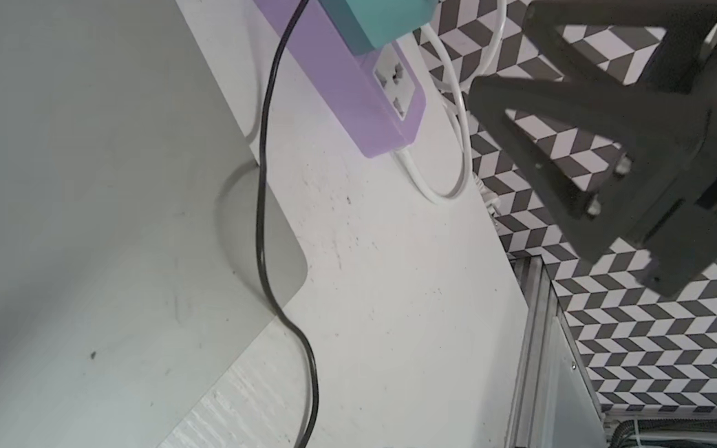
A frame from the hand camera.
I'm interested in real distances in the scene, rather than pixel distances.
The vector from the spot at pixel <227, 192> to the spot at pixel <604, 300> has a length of 0.497 m.
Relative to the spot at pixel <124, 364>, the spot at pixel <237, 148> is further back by 0.055 m.
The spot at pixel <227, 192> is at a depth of 0.196 m.
